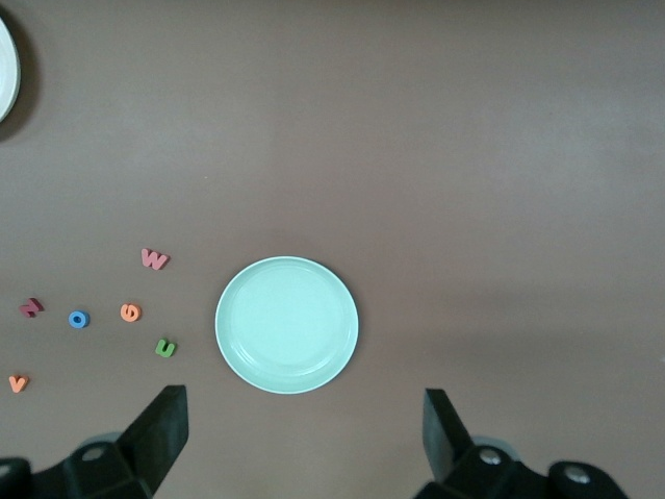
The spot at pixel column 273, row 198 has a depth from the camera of 56.1 cm.
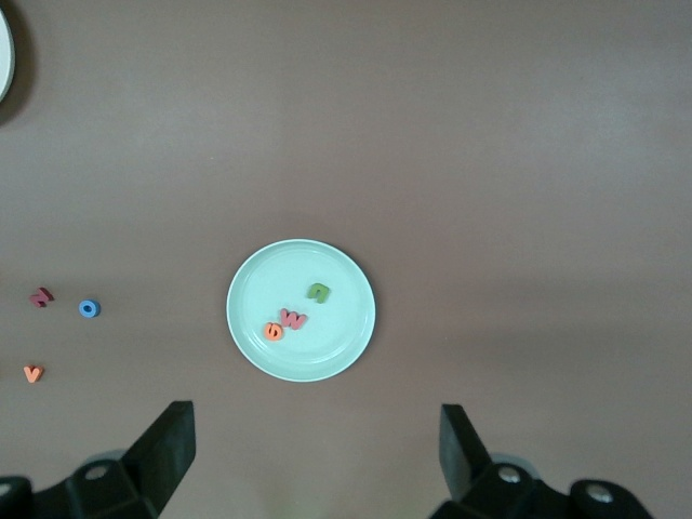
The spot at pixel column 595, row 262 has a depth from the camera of 55.4 cm.
